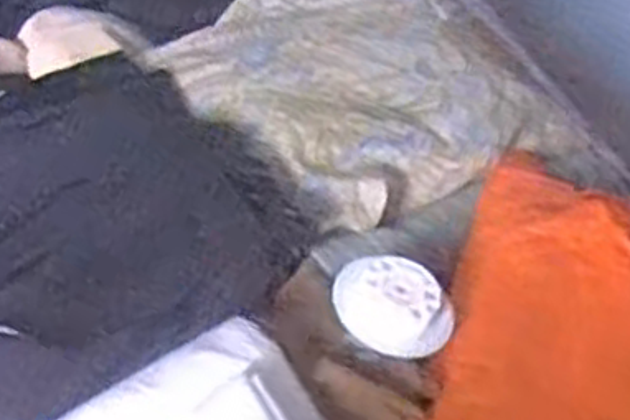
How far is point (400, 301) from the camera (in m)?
0.458
